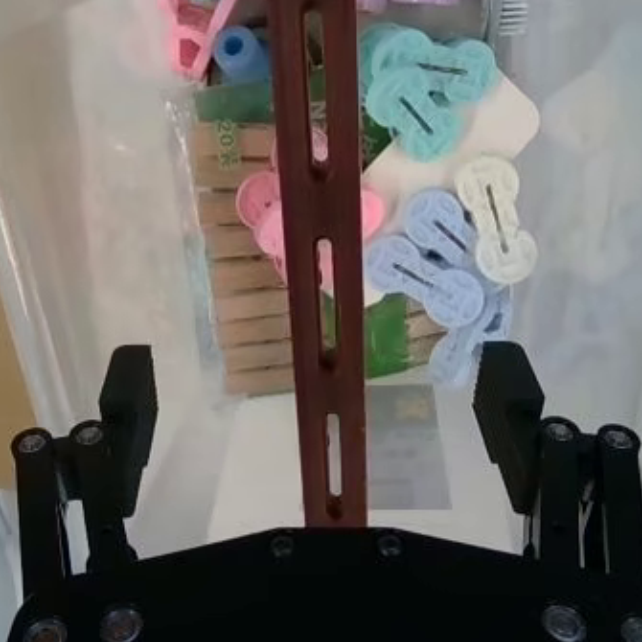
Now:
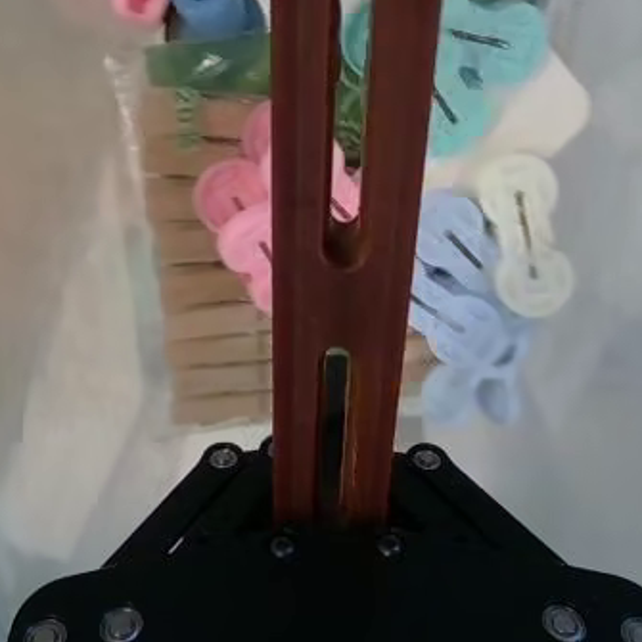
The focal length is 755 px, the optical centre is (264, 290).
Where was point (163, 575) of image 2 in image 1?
on the gripper
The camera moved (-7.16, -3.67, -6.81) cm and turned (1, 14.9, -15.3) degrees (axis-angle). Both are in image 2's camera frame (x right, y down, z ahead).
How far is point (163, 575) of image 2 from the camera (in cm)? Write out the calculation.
Same point in image 1: it moves with the camera, so can't triangulate
Depth by eye ~ 11.8 cm
